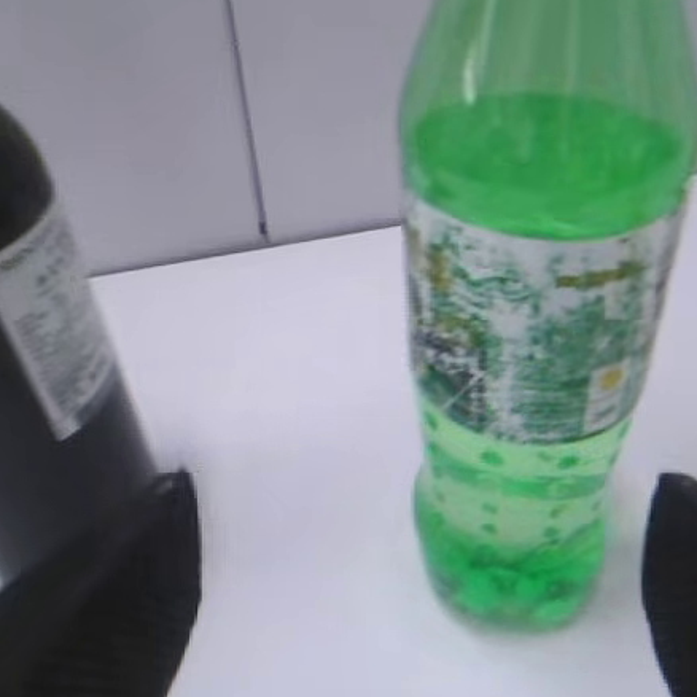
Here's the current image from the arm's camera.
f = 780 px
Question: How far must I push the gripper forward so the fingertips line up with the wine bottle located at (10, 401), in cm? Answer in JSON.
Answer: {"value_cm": 6.4}

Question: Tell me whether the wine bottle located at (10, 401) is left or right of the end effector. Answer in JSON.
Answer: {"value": "left"}

